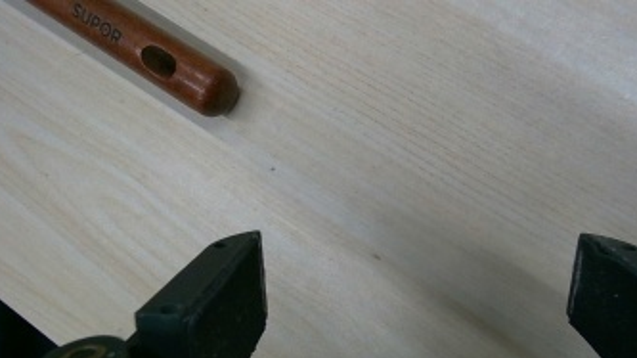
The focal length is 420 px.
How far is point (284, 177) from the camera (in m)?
0.147
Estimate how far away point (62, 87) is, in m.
0.164
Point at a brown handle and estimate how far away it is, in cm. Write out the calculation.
Pixel: (152, 52)
Edges: (125, 62), (149, 24)
Size in the image = sqrt((149 - 125)**2 + (62 - 24)**2) = 45 px
Physical size ~ 1.6 cm
Distance = focal length * physical size / size in the image = 420 * 1.6 / 45 = 14.9 cm
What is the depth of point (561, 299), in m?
0.131
